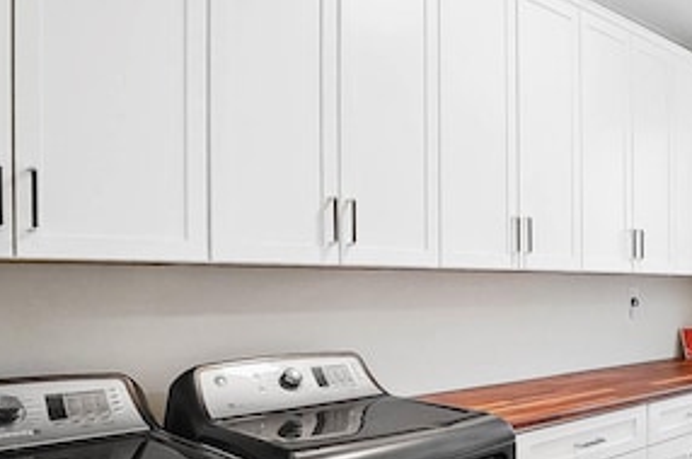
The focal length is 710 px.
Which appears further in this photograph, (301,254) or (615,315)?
(615,315)

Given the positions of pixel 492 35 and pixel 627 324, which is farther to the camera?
pixel 627 324

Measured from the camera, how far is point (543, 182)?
2.67 m

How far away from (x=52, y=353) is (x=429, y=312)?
1254 mm

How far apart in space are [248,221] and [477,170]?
0.88 m

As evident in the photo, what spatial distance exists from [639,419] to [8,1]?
2275mm

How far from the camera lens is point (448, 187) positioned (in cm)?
239

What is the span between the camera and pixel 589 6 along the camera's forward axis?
287 cm

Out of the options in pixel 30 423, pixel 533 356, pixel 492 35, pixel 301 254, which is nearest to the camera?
pixel 30 423

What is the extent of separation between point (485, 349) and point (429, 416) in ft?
3.45

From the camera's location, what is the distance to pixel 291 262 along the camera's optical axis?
204 cm

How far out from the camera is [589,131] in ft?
9.38

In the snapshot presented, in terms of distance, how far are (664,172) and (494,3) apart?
1.31m

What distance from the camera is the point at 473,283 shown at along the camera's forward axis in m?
2.84

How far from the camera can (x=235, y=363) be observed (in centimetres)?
206

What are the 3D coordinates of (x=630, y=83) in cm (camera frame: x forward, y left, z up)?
(305, -129, 67)

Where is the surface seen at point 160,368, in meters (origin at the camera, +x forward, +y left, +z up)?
(2.15, 0.49, -0.40)

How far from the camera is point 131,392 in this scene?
74.0 inches

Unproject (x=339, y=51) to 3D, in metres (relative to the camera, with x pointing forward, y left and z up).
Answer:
(2.15, 0.00, 0.52)

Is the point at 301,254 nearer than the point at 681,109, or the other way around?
the point at 301,254

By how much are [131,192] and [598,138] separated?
75.5 inches

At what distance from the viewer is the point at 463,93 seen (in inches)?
96.1

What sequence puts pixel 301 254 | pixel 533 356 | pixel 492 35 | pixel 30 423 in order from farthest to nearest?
pixel 533 356, pixel 492 35, pixel 301 254, pixel 30 423
